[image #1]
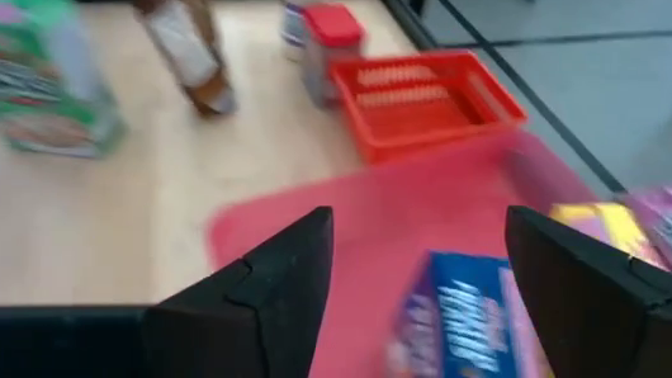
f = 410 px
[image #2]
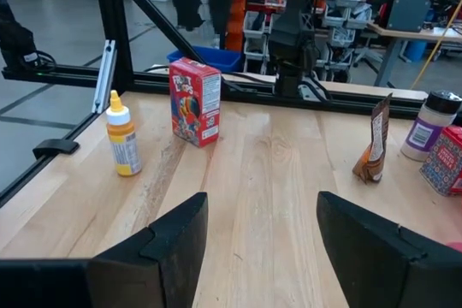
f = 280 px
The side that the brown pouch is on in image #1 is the left.
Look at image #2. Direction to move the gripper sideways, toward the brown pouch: right.
